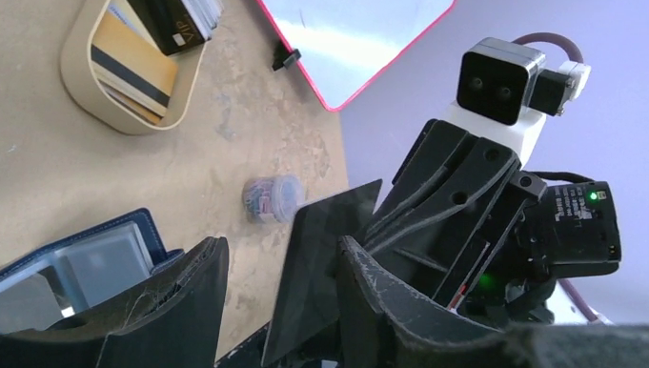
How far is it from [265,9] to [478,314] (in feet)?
1.414

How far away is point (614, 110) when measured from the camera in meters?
0.629

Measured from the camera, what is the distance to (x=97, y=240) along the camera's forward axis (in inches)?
11.10

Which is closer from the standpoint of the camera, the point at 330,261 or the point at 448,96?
the point at 330,261

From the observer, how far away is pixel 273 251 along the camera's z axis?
0.551 m

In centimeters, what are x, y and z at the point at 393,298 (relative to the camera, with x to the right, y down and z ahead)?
(1.5, 2.5, 9.0)

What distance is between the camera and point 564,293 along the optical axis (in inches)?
15.12

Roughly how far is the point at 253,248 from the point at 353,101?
0.413 meters

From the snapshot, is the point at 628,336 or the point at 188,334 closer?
the point at 628,336

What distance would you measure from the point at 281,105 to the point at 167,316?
1.774ft

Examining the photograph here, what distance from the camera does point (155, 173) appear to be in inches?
14.92

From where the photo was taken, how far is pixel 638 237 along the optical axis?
636 millimetres

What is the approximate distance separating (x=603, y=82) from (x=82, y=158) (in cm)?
70.0

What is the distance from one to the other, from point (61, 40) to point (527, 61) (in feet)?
1.084

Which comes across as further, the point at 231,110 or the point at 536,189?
the point at 231,110

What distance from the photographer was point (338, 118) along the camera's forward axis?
31.17 inches

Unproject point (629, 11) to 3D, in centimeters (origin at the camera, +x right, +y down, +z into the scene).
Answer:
(43.9, -24.9, 60.5)

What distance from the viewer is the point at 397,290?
96 mm

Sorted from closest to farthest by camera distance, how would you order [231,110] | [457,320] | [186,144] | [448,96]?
[457,320] < [186,144] < [231,110] < [448,96]

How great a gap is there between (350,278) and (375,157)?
0.710m

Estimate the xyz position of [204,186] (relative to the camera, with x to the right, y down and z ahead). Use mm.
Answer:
(-131, 2, 438)

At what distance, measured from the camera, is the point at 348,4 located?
586 millimetres

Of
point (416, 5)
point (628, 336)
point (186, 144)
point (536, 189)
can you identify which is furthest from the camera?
point (416, 5)
